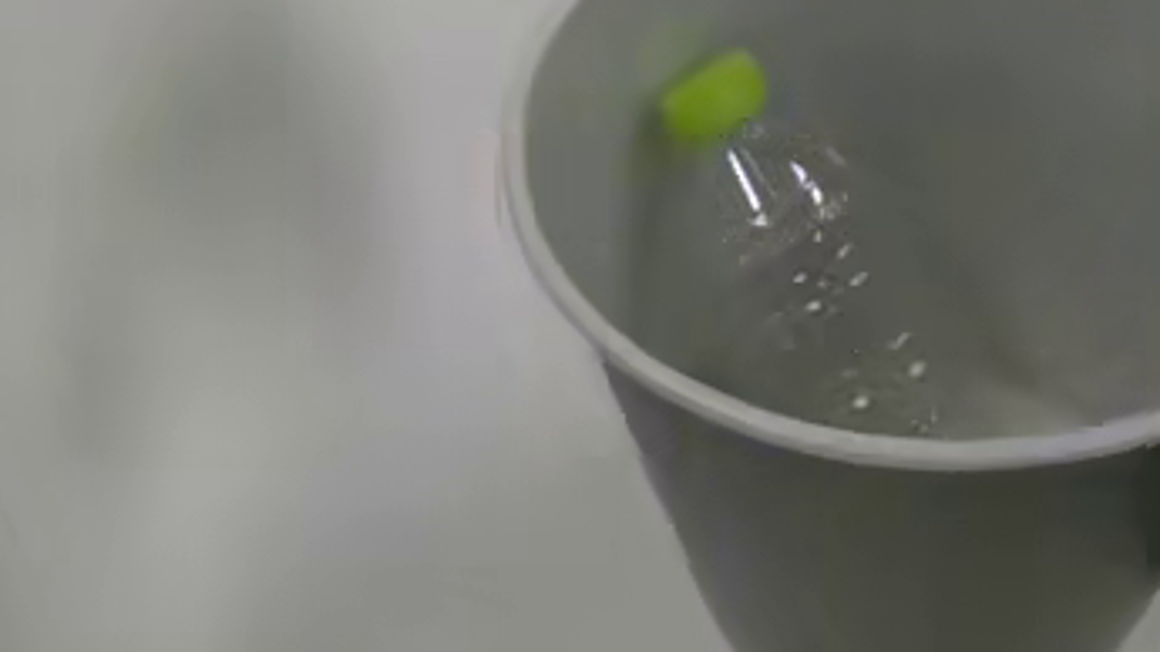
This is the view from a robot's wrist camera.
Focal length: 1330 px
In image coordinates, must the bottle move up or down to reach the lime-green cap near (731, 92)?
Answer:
up
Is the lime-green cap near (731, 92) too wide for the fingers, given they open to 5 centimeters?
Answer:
no
